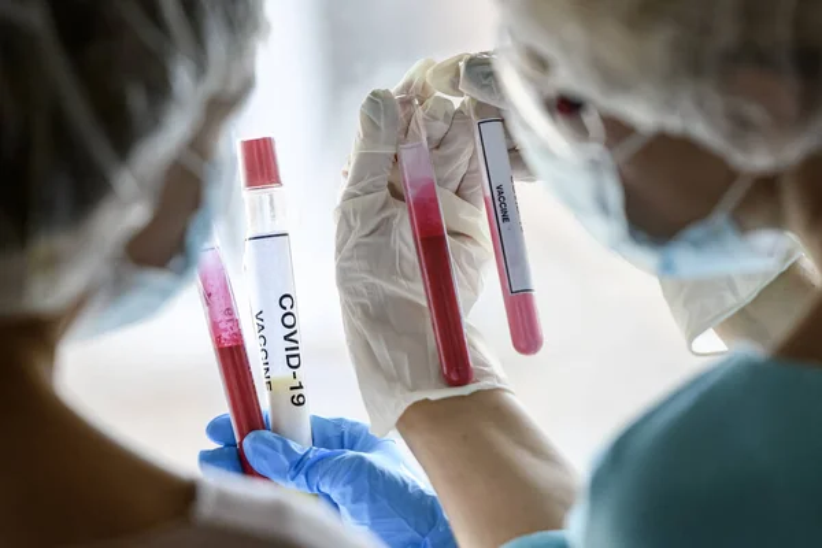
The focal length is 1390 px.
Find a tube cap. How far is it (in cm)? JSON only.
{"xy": [259, 163], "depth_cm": 59.6}
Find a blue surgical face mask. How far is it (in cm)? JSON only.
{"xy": [629, 241], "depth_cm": 51.5}
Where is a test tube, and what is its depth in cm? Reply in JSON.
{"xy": [273, 291], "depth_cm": 60.9}
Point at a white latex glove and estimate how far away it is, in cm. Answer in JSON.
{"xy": [395, 259], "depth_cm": 64.7}
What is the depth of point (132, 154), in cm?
43.2
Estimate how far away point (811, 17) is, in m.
0.440
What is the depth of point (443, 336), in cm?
61.7
